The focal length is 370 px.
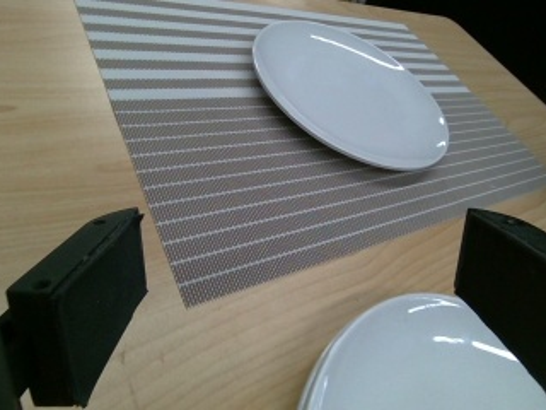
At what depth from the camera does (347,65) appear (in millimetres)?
382

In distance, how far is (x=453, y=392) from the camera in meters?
0.210

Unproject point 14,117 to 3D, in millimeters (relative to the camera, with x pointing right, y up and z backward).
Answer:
(-150, 51, -211)

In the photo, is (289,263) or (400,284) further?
(400,284)

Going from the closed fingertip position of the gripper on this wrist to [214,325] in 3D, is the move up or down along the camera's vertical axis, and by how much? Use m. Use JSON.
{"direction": "down", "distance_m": 0.053}

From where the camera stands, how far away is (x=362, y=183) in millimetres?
293

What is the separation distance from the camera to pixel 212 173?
242 millimetres

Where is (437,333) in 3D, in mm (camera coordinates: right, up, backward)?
(97, -76, -218)

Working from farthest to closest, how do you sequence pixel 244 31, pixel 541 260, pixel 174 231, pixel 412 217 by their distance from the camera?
pixel 244 31, pixel 412 217, pixel 174 231, pixel 541 260

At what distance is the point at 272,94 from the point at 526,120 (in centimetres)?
40.2

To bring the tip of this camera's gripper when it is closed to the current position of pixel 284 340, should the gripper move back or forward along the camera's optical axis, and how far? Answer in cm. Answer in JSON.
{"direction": "forward", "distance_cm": 8.1}

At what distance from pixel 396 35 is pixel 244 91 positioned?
1.021ft

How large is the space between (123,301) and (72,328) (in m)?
0.018

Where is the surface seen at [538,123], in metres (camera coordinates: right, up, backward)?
(0.363, 0.111, -0.508)

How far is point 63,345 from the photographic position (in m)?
0.061

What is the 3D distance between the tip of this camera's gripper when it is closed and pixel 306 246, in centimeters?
12.5

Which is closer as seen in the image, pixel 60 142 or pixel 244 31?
pixel 60 142

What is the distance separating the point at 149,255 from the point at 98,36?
18.8cm

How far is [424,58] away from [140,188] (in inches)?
17.11

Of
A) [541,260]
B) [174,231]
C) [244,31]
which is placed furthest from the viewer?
[244,31]

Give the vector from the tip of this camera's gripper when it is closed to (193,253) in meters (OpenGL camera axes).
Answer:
(-0.052, -0.019, -0.090)

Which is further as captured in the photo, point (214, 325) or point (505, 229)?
point (214, 325)

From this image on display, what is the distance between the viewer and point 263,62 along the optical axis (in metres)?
0.312

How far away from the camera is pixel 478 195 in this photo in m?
0.346

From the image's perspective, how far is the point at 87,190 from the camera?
202 mm

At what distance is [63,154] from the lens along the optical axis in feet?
0.687

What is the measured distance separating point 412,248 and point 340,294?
8.0cm
